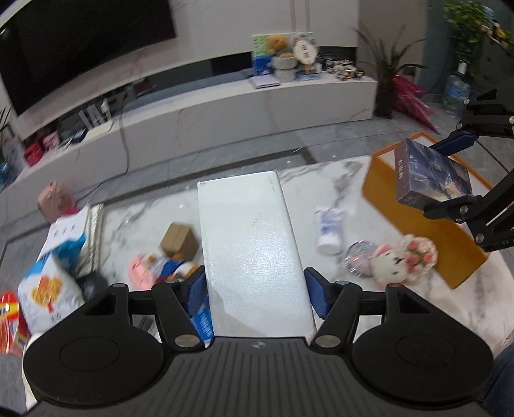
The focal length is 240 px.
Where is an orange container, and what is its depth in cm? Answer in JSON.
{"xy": [417, 225], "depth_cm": 37.7}
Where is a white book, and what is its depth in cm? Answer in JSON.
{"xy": [250, 243], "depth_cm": 13.1}
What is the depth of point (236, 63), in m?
1.266
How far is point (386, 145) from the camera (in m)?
1.262
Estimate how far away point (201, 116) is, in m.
1.184
